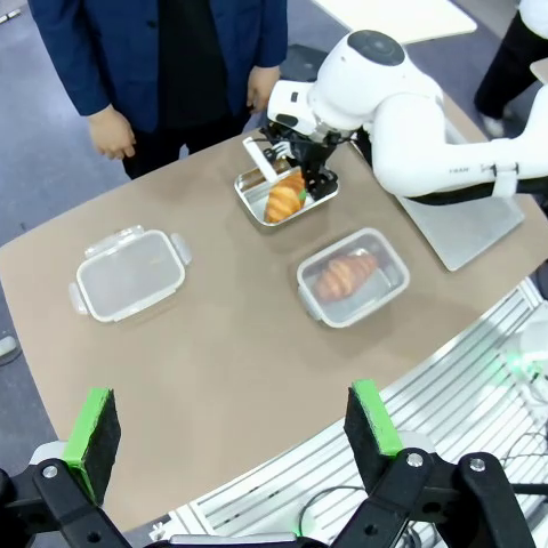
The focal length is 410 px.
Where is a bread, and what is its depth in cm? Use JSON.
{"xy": [345, 274], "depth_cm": 71.9}
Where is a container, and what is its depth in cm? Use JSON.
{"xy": [388, 280], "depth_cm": 75.1}
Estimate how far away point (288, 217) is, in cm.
76.3
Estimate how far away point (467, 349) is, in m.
0.86
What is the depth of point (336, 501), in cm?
73.4
